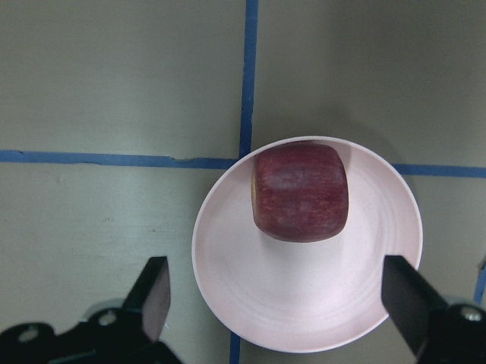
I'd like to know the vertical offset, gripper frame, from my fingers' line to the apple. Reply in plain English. Target offset 0.015 meters up.
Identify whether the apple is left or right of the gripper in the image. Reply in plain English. Right, I think.
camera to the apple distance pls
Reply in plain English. That's 0.233 meters.
